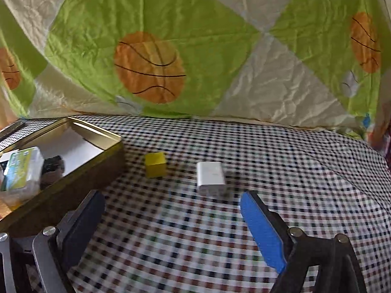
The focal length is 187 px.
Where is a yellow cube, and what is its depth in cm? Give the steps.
Location: (155, 163)
Edge pixels: (155, 152), (156, 177)
Span in the image = sqrt((156 - 155)^2 + (177 - 152)^2) = 25 px
Actual span ≈ 3.7 cm
Distance = focal length * actual span / span in the image = 187 * 3.7 / 25 = 27.7 cm
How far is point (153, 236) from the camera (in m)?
0.18
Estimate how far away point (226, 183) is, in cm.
24.8
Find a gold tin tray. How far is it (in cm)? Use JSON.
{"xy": [96, 134], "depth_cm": 31.7}
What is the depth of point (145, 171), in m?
0.28
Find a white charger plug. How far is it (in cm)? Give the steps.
Location: (210, 179)
Edge pixels: (196, 179), (224, 178)
Span in the image = sqrt((224 - 196)^2 + (179 - 178)^2) = 28 px
Actual span ≈ 3.6 cm
Distance = focal length * actual span / span in the image = 187 * 3.6 / 28 = 24.0 cm
